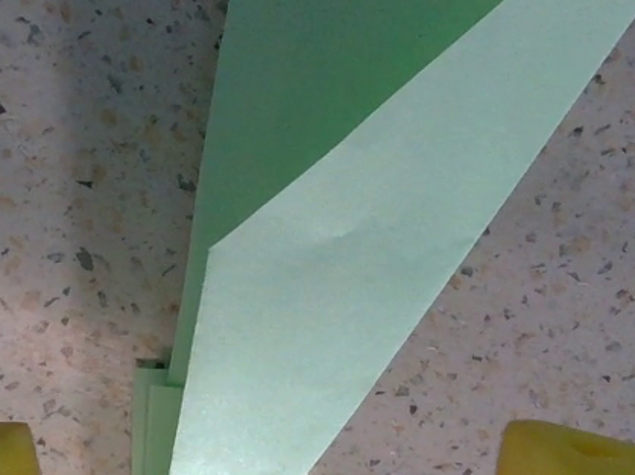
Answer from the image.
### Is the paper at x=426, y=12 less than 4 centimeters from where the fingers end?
No

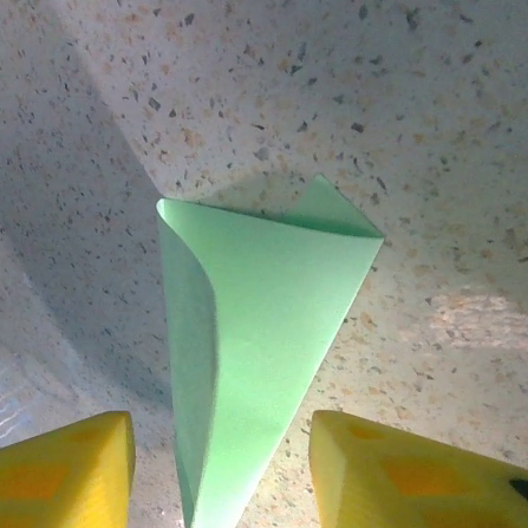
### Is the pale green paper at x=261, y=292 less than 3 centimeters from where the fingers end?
No

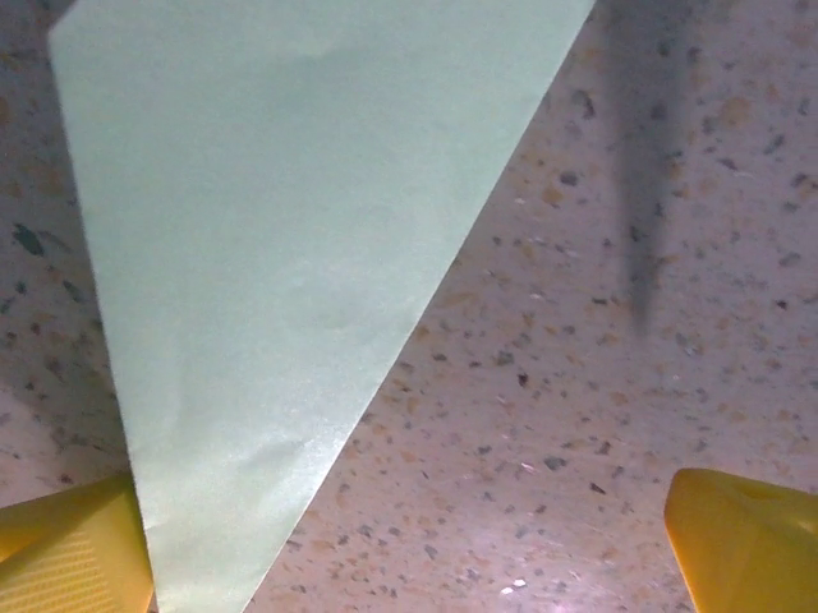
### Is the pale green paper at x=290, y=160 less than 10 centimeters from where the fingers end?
Yes

